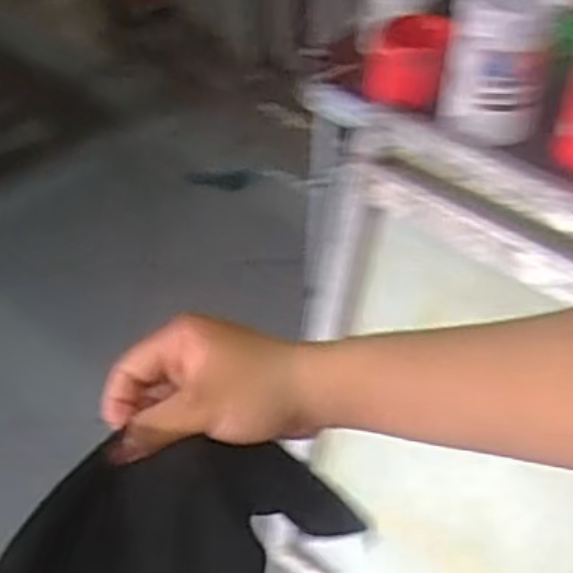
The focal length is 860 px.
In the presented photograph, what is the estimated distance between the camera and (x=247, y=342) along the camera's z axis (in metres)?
0.405

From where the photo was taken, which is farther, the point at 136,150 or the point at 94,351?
the point at 136,150

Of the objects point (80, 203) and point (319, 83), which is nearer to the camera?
point (319, 83)

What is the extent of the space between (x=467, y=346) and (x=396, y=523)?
79.7cm

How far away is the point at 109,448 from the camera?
409mm

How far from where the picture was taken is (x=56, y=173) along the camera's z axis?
6.700 ft

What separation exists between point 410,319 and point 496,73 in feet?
0.929

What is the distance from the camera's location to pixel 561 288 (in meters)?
0.851

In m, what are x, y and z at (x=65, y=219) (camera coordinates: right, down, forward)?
(-0.531, -0.159, 2.077)

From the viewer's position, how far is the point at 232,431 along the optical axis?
1.314 feet

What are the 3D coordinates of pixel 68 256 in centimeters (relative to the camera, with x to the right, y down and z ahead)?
(-52.9, -7.3, 209.6)

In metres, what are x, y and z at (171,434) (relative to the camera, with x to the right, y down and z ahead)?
(-0.054, 0.070, 0.402)

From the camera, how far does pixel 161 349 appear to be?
0.424 meters

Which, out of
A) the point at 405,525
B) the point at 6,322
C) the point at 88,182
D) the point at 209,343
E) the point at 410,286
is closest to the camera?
the point at 209,343

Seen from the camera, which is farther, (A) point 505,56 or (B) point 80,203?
(B) point 80,203

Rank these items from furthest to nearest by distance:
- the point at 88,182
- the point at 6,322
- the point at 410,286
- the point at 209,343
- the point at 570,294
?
the point at 88,182 → the point at 6,322 → the point at 410,286 → the point at 570,294 → the point at 209,343

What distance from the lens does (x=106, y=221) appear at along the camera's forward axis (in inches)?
81.89

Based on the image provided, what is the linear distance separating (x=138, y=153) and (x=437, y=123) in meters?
1.372

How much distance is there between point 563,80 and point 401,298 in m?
0.287

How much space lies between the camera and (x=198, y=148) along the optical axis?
2130 mm

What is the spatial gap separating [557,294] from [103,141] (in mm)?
1542

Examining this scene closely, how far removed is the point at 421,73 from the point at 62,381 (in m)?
1.080

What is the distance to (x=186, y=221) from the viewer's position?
205.9 centimetres
